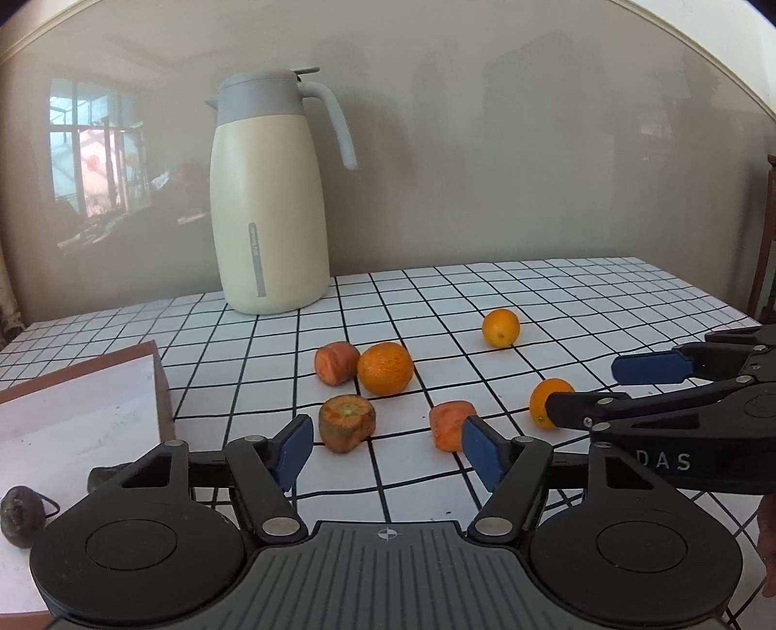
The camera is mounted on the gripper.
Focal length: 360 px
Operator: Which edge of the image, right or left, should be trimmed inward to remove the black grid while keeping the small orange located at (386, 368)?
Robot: left
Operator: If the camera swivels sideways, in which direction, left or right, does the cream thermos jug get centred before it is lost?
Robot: left
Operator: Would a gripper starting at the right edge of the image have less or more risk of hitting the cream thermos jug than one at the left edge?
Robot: less
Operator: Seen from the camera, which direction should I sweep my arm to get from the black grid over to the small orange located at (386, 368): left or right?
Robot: right
